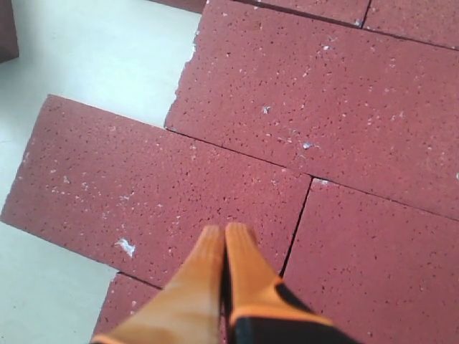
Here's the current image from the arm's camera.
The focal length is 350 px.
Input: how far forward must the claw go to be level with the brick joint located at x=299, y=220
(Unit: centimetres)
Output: 12.9 centimeters.
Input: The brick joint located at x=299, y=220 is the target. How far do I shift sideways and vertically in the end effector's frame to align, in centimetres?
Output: 5.5 centimeters right, 6.4 centimeters down.
